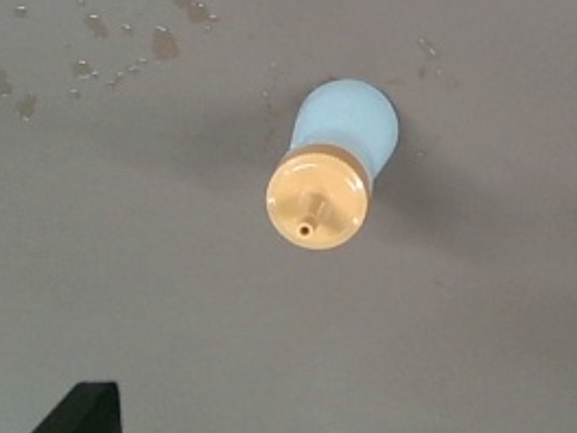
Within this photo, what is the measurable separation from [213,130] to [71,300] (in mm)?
176

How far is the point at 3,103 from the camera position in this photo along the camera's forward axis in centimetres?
64.1

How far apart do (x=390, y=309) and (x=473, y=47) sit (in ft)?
0.669

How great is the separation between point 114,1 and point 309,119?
6.87 inches

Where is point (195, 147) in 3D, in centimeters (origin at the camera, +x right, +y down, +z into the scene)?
(-6.5, -5.1, 62.4)

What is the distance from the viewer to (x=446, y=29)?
560 millimetres

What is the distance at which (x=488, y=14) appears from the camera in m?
0.551

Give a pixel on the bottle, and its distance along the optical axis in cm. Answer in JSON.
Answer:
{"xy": [328, 160], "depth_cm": 44.0}

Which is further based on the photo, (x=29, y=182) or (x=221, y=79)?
(x=29, y=182)

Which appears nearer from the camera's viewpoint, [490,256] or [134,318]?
[490,256]

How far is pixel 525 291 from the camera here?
0.611m

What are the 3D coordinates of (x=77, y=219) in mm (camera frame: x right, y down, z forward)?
(-152, 0, 660)

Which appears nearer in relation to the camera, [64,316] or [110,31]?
[110,31]

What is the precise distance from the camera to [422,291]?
24.65 inches

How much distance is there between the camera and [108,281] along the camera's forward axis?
672 mm

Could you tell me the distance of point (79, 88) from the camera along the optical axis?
2.055 feet

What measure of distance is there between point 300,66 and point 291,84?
0.046ft

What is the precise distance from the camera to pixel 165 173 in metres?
0.635
